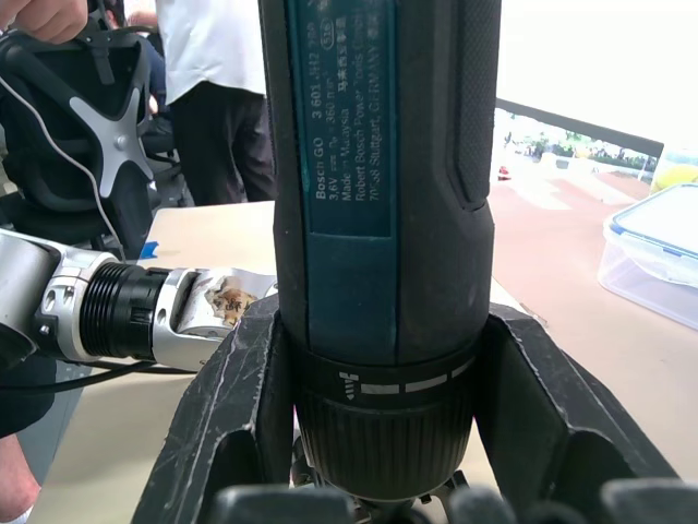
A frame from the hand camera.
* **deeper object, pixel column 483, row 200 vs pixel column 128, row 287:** Pixel column 128, row 287.
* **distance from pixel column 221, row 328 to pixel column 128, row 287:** 5.9 centimeters.
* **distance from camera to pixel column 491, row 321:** 8.0 centimeters.
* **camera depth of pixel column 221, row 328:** 23.7 centimeters.
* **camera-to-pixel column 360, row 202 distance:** 6.2 centimeters.
